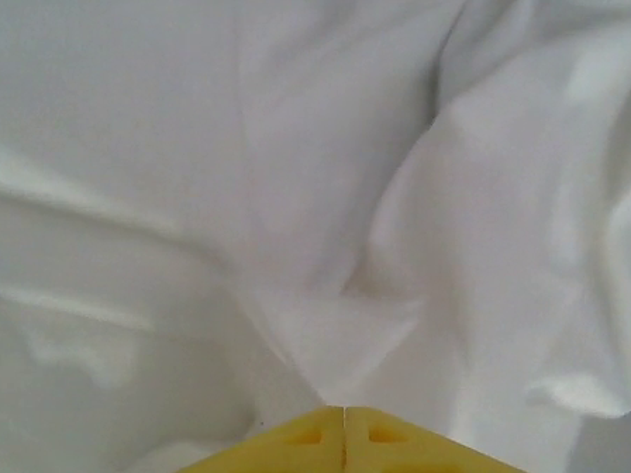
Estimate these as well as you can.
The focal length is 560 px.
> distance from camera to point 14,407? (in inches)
6.5
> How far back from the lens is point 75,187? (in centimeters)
17.7
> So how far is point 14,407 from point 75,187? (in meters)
0.068
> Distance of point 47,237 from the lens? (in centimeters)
17.2
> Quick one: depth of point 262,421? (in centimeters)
20.2
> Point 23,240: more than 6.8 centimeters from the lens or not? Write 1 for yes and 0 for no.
1
